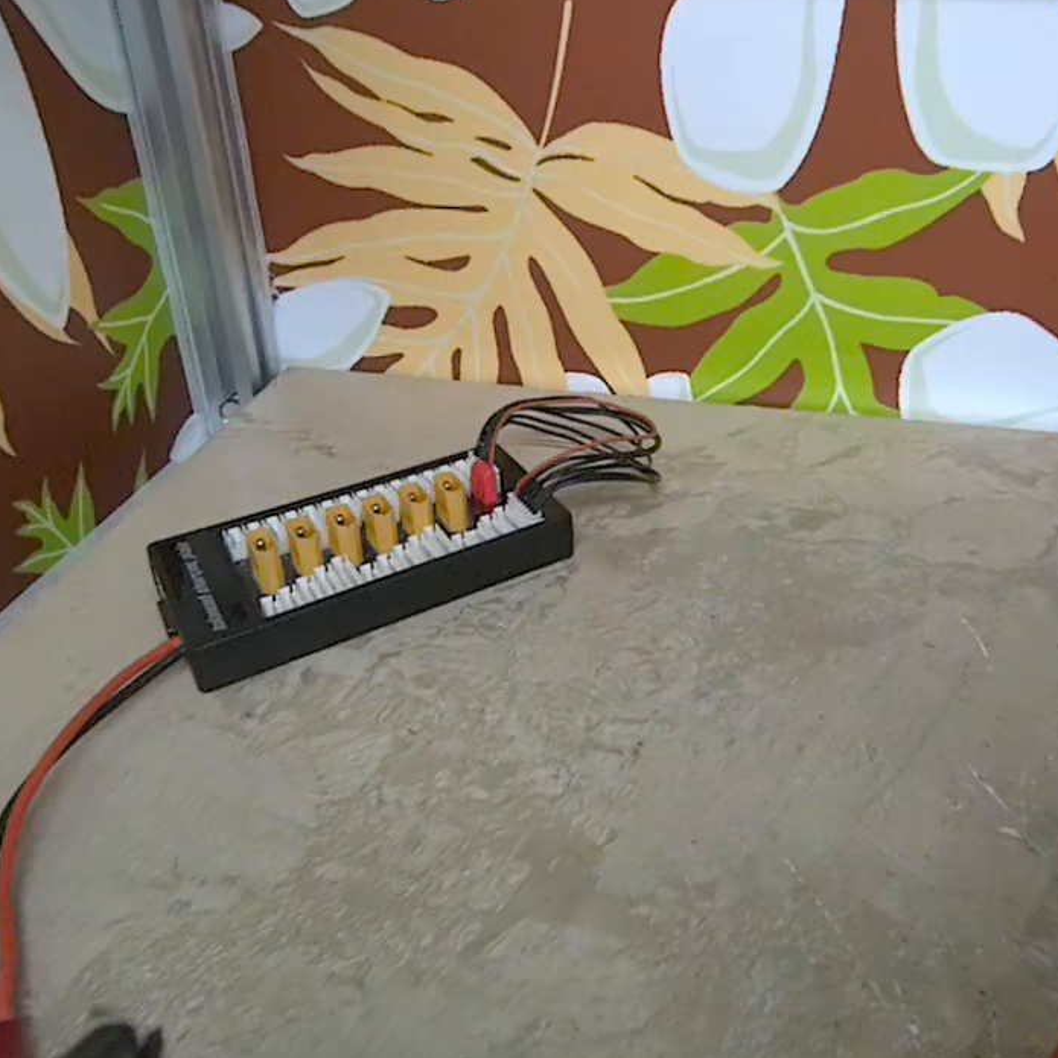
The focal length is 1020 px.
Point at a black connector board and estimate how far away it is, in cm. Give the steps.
Location: (247, 626)
Edge pixels: (165, 623), (477, 507)
Size in pixels = sqrt((477 - 165)^2 + (623 - 507)^2) = 333 px
Physical size ≈ 11.1 cm
Distance from the camera = focal length * physical size / size in pixels = 1020 * 11.1 / 333 = 34.0 cm
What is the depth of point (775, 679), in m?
0.336
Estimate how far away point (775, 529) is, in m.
0.410
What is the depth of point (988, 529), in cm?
41.2
